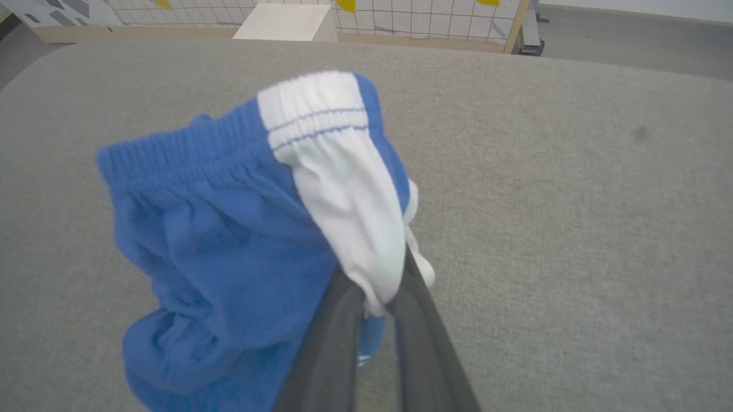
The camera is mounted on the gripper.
- So how far away from us is the crumpled bright blue soft shorts near (228, 241) in this picture?
Options: 20.8 cm | 10.2 cm | 5.0 cm
- 10.2 cm
- Find the depth of the white panel near (344, 189).
Options: 36.4 cm | 17.3 cm | 8.2 cm
- 8.2 cm
- Depth of the point at (646, 114) from the viewer?
Options: 21.6 cm | 11.5 cm
- 21.6 cm
